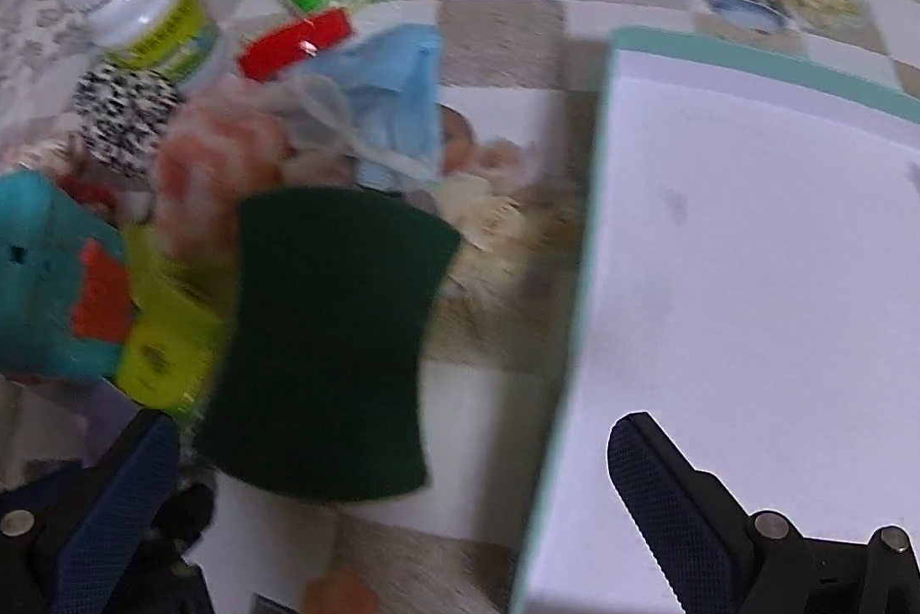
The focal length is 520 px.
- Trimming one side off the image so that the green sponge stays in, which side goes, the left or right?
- Right
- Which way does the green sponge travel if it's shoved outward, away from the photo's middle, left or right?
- Left
